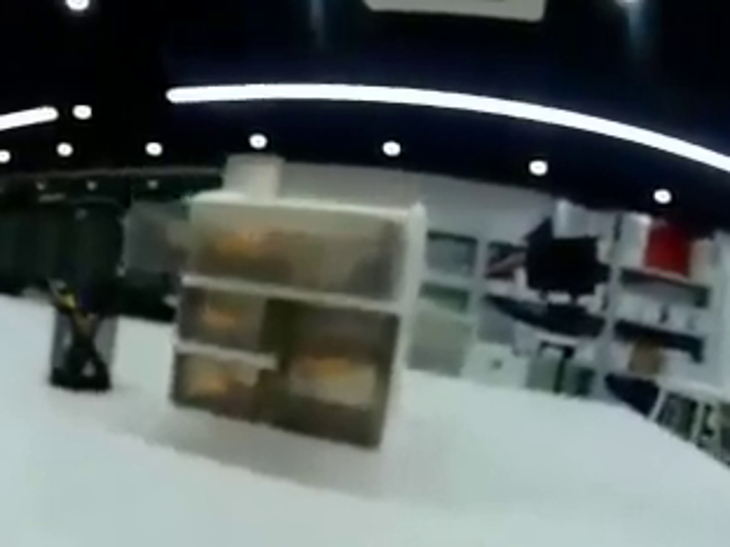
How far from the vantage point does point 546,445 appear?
593mm

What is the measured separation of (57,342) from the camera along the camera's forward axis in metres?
0.486

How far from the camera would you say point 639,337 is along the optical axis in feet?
15.780

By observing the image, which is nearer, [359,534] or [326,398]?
[359,534]

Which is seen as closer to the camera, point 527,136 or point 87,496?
point 87,496

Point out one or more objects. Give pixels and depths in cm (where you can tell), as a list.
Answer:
- dark mesh pen cup [83, 342]
- drawer box [295, 323]: 46.2 cm
- desk [660, 520]: 35.5 cm

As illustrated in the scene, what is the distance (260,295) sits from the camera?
0.469 m

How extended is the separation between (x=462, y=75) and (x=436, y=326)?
2.397 metres

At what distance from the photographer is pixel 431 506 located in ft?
1.127

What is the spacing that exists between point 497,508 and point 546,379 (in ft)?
9.733

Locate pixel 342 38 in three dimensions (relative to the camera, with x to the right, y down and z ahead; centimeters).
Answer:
(-9.6, -177.4, 344.5)

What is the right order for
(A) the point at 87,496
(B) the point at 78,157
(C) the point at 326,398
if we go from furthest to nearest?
(B) the point at 78,157 > (C) the point at 326,398 > (A) the point at 87,496

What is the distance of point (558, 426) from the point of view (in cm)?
73.4

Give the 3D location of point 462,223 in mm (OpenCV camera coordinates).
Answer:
(1100, -578, 5524)

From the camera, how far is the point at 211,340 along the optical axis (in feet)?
1.553

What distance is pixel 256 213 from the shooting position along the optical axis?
38.0 cm

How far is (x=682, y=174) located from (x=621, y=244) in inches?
42.57

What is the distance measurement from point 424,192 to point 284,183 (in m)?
1.679
